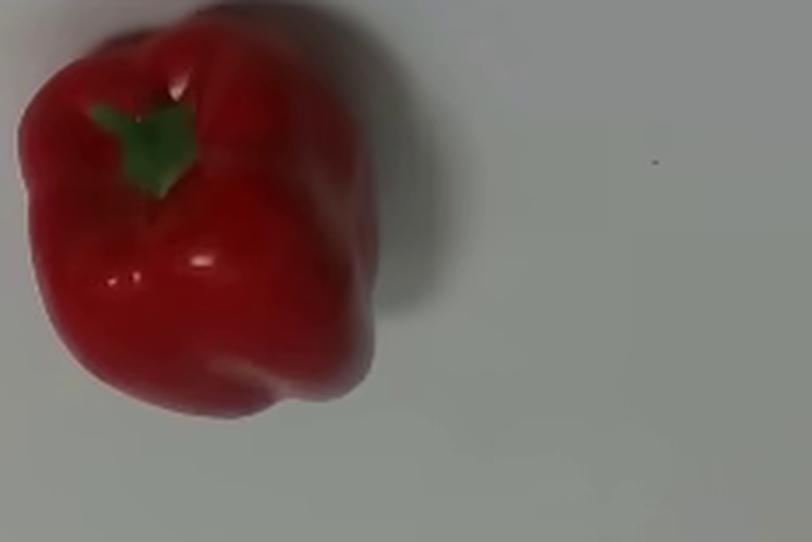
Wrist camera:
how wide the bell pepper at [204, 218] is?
7.4 cm
